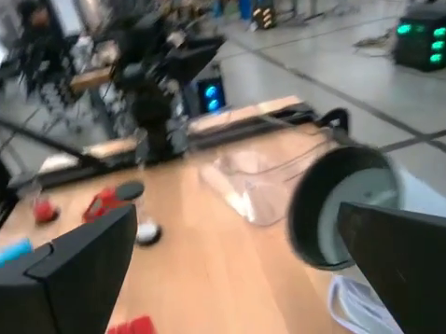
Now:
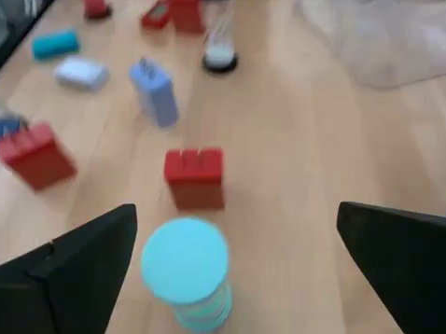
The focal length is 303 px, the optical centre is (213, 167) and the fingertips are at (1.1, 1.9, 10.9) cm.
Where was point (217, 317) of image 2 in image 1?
out of view
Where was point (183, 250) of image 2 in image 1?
out of view
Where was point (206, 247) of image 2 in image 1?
out of view
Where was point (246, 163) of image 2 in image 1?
[176, 317]
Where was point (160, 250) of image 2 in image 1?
out of view
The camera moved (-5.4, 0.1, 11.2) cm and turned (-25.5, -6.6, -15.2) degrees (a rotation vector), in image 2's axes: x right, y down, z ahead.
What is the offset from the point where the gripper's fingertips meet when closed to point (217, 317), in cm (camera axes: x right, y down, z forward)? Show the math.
Match in image 1: out of view, so can't triangulate
Estimated depth ~ 19.3 cm
Right of the camera = (x - centre x) * depth / focal length = (217 - 213) * 19.3 / 303 = 0.3 cm
Down from the camera = (y - centre y) * depth / focal length = (317 - 167) * 19.3 / 303 = 9.6 cm
Offset = (right, down, depth) - fingertips = (0.3, 9.6, 19.3) - (1.1, 1.9, 10.9) = (-0.8, 7.7, 8.4) cm
If I closed now, would that point be between the fingertips? no
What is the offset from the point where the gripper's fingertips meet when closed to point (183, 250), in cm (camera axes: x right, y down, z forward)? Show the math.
Match in image 1: out of view, so can't triangulate
Estimated depth ~ 15.0 cm
Right of the camera = (x - centre x) * depth / focal length = (183 - 213) * 15.0 / 303 = -1.5 cm
Down from the camera = (y - centre y) * depth / focal length = (250 - 167) * 15.0 / 303 = 4.1 cm
Offset = (right, down, depth) - fingertips = (-1.5, 4.1, 15.0) - (1.1, 1.9, 10.9) = (-2.6, 2.2, 4.1) cm
If I closed now, would that point be between the fingertips? no
